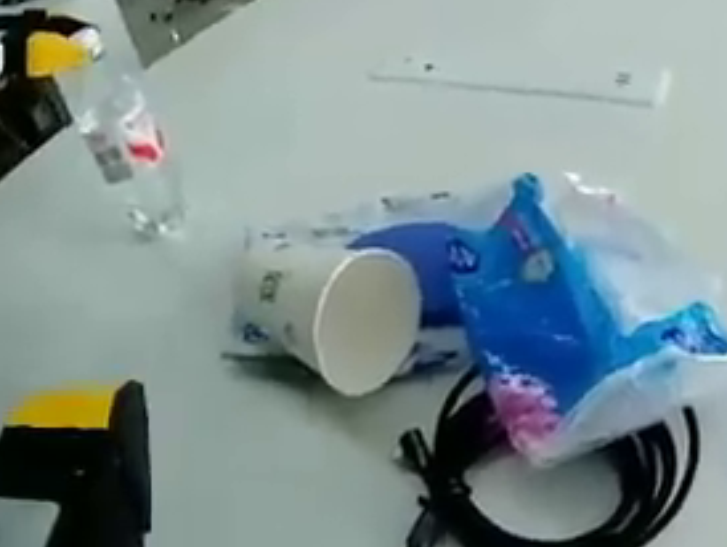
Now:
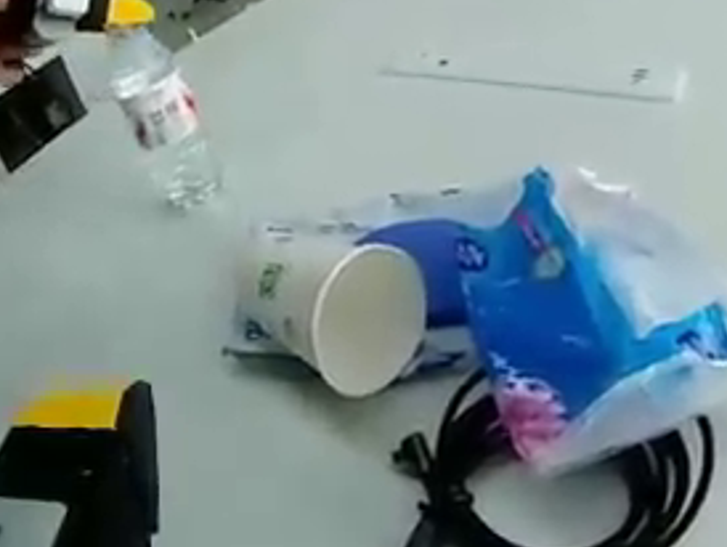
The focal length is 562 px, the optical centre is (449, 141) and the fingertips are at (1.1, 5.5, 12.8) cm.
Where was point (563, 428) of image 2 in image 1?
[556, 422]
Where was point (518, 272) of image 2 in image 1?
[509, 273]
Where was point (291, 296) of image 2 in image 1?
[291, 301]
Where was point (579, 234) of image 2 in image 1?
[568, 239]
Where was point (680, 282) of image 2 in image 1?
[666, 284]
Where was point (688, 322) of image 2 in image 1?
[672, 319]
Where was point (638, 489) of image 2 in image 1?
[628, 478]
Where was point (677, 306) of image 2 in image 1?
[662, 305]
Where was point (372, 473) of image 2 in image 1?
[371, 469]
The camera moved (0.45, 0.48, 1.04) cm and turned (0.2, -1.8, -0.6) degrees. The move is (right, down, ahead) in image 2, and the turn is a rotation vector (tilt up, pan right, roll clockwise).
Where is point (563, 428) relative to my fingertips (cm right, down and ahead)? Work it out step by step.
Same point in image 1: (556, 422)
Lens distortion: too large to triangulate
Depth by eye: about 18.0 cm
Right of the camera: about 4.1 cm
Down from the camera: about 10.3 cm
Offset = (right, down, depth) - fingertips = (4.1, 10.3, 18.0) - (1.1, 5.5, 12.8) = (3.0, 4.8, 5.2) cm
Between the fingers? no
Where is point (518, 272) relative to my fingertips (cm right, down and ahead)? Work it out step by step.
Same point in image 1: (509, 273)
Lens distortion: small
With the camera's turn undone = (509, 273) rotated by (-0.2, 1.8, 0.6) degrees = (526, 276)
Disparity in x = 526 - 518 = 8 px, too small to triangulate
Depth by eye: about 25.6 cm
Right of the camera = (x - centre x) * depth / focal length = (518 - 449) * 25.6 / 562 = 3.1 cm
Down from the camera = (y - centre y) * depth / focal length = (272 - 141) * 25.6 / 562 = 6.0 cm
Offset = (right, down, depth) - fingertips = (3.1, 6.0, 25.6) - (1.1, 5.5, 12.8) = (2.0, 0.5, 12.8) cm
Between the fingers? no
